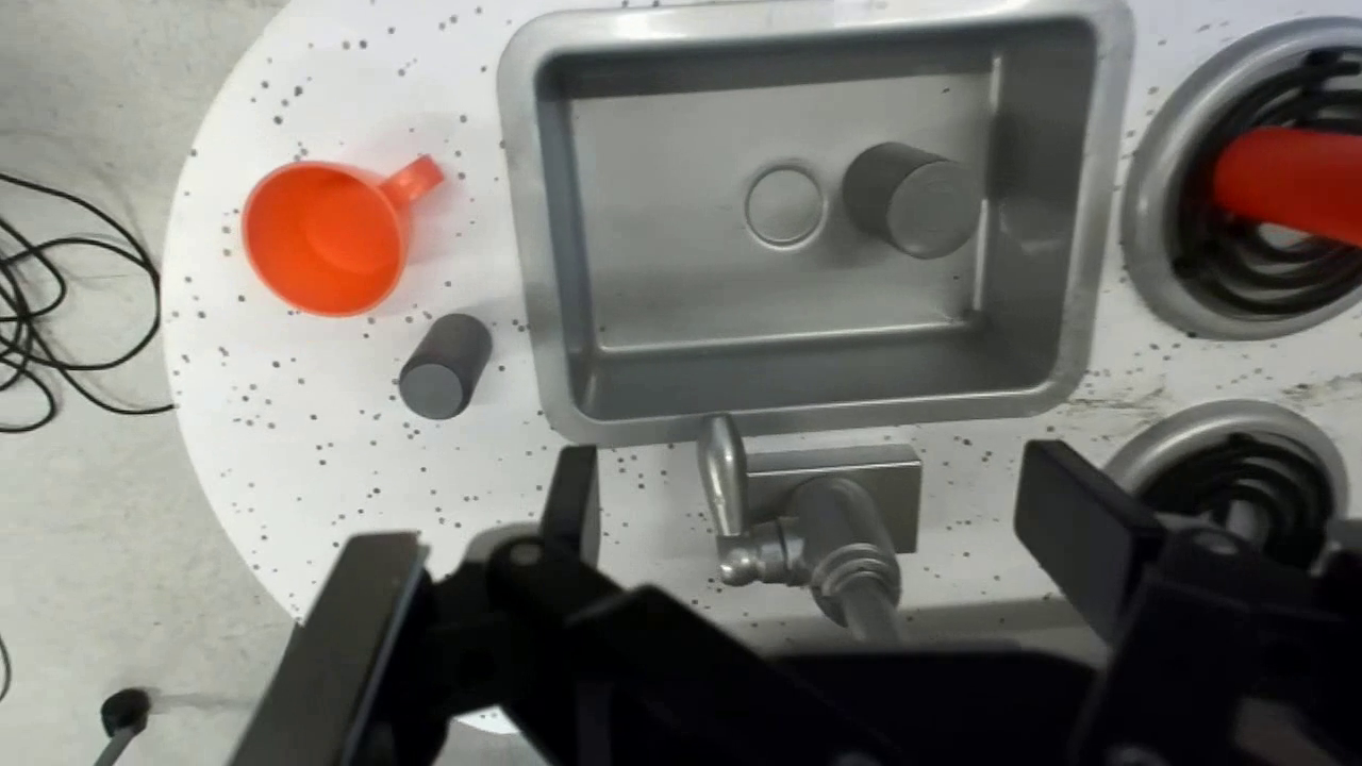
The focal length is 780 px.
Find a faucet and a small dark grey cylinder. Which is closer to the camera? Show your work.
Faucet: pixel (841, 521), depth ≈ 32.4 cm
Small dark grey cylinder: pixel (444, 368), depth ≈ 28.9 cm
Comparison: 28.9 < 32.4
Answer: small dark grey cylinder
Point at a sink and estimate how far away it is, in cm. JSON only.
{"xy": [549, 319], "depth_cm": 33.9}
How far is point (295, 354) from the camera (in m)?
0.343
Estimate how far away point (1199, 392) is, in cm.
36.6
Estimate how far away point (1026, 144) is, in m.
0.359
